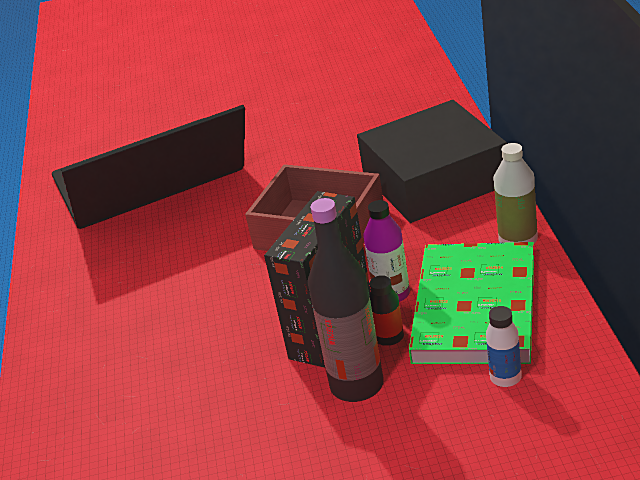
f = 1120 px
The distance between the lens and the bottle located at (515, 197) is 1.68 m.
The depth of the laptop located at (153, 168) is 1.92 m.
The surface at (594, 63) lies at roughly 2.25 m from the camera.
The range from the camera to the box located at (432, 159) is 1.83 m.
The camera is separated from the surface at (151, 198) by 2.01 m.
Weighing the surface at (5, 147) against the surface at (415, 101) for camera distance, the nearer is the surface at (415, 101).
